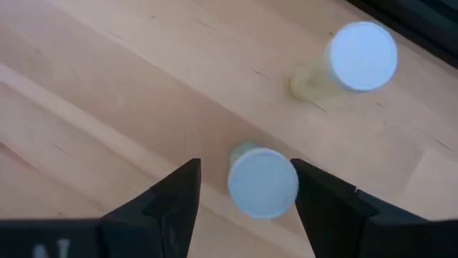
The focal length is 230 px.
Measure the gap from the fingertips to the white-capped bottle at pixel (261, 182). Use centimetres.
2.5

